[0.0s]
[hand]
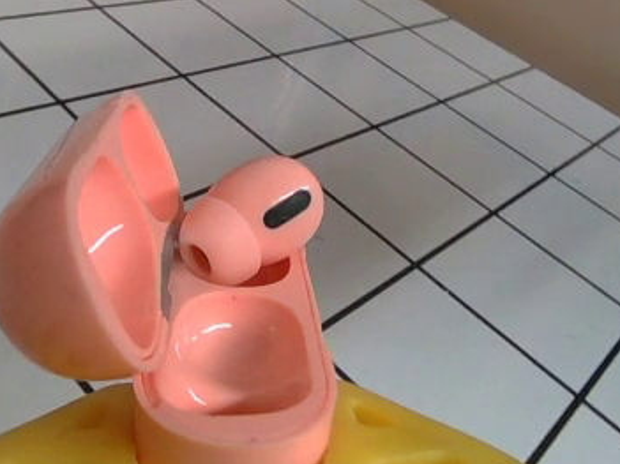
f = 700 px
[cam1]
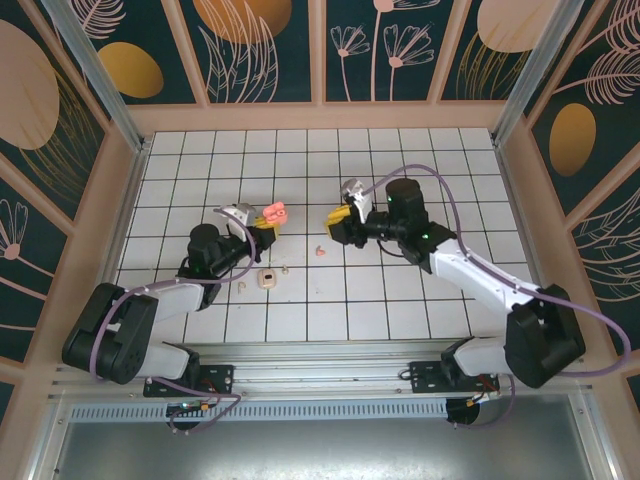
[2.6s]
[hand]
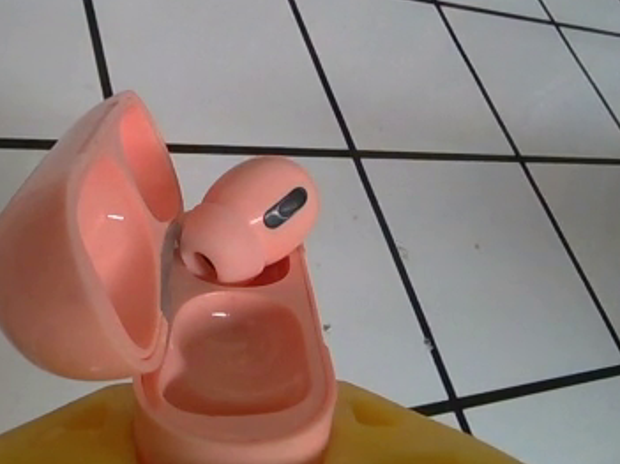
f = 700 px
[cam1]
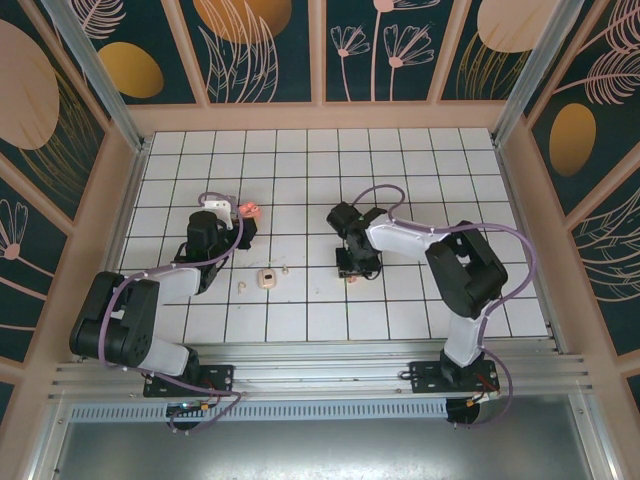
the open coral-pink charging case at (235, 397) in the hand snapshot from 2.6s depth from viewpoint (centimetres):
8
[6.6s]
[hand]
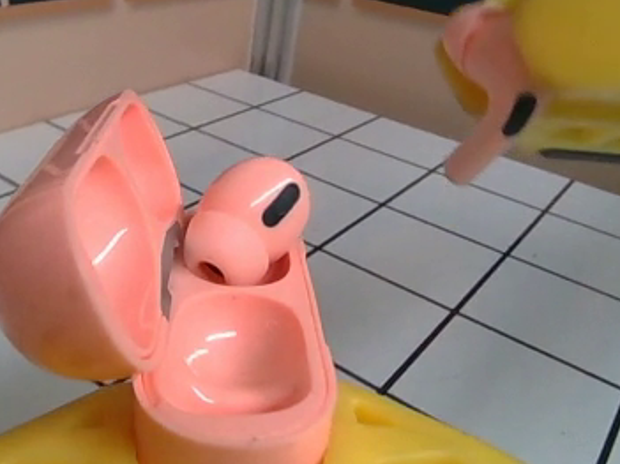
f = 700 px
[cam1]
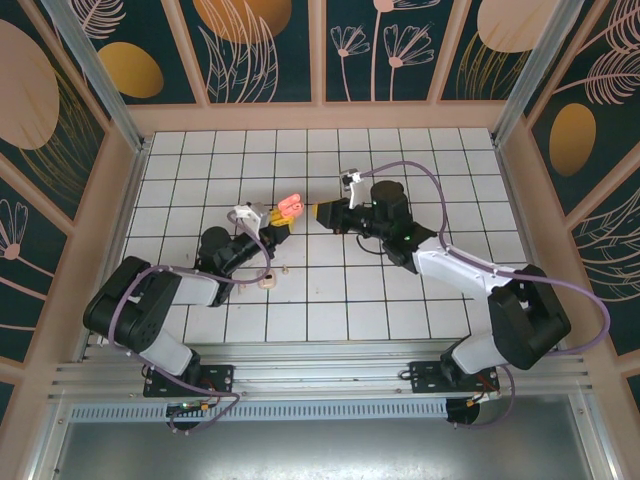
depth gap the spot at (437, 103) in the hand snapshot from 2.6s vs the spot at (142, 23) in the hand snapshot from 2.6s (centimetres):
7
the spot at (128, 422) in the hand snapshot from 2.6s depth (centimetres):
8
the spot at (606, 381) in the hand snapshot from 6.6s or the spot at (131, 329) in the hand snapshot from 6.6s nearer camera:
spot at (131, 329) in the hand snapshot from 6.6s
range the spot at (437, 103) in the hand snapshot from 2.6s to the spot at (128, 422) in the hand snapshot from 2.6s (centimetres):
28
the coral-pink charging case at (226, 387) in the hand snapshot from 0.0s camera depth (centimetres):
8
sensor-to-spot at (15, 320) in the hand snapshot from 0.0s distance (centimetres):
7
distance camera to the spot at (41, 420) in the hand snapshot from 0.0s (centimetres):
8
